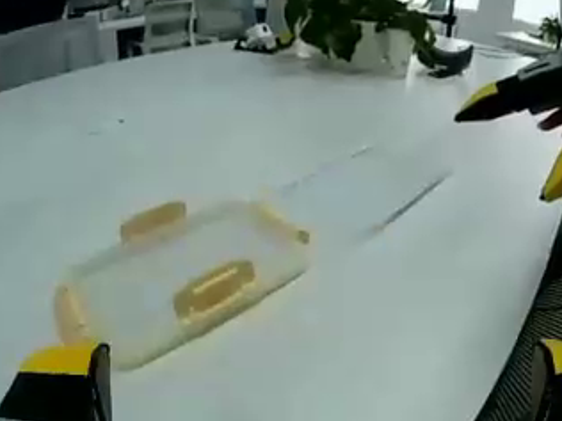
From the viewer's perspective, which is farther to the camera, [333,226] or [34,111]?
[34,111]

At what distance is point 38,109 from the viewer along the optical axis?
2.157ft

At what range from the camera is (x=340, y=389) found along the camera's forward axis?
7.79 inches

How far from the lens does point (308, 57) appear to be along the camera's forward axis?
984mm

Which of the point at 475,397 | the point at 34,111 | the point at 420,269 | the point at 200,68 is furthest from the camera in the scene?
the point at 200,68

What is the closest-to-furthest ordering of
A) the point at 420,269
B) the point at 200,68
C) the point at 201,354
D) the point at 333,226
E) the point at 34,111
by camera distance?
the point at 201,354 < the point at 420,269 < the point at 333,226 < the point at 34,111 < the point at 200,68

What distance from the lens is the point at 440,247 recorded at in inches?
11.86

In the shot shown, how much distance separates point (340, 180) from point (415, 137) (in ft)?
0.57

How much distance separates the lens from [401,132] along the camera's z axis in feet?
1.71

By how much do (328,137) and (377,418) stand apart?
0.39 meters

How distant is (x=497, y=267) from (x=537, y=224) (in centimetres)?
9.8

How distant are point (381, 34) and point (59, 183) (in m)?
0.74

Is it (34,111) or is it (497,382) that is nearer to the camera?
(497,382)

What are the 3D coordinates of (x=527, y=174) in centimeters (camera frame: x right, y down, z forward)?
(31.4, -4.0, 40.9)

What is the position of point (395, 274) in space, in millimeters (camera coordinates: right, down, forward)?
(86, 50, 277)

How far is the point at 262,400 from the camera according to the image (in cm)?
19.4

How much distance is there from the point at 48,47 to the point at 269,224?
51.49 inches

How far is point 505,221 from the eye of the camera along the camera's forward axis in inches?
12.92

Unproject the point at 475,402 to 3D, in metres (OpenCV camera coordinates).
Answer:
(0.107, 0.116, 0.178)

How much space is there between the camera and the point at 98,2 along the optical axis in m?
4.32

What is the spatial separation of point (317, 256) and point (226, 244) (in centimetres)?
7.5

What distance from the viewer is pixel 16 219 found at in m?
0.34

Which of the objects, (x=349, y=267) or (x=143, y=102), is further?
(x=143, y=102)
